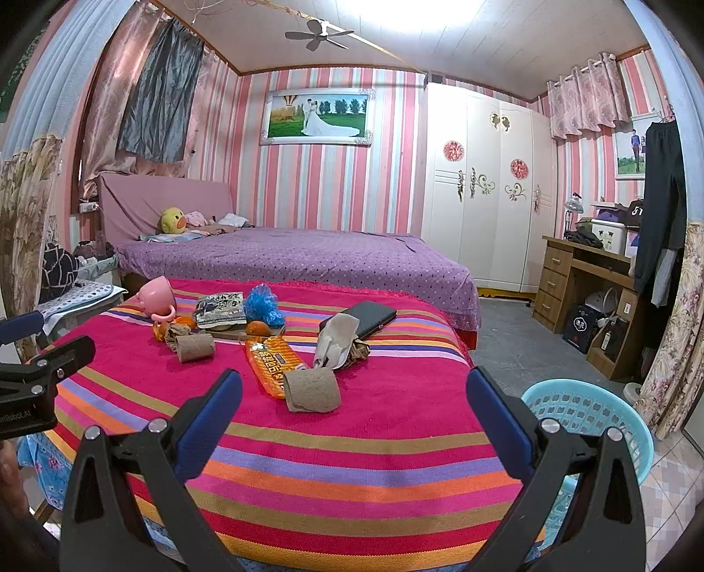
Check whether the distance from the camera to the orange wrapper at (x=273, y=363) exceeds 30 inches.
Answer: Nope.
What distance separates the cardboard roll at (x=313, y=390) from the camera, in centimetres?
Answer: Approximately 27.2 centimetres.
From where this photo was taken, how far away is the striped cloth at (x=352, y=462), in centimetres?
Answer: Approximately 21.1 centimetres.
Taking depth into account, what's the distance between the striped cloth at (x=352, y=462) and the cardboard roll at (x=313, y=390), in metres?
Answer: Approximately 0.090 metres.
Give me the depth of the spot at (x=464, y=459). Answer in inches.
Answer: Approximately 8.2 inches.
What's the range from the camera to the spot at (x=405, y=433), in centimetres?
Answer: Approximately 24.8 centimetres.
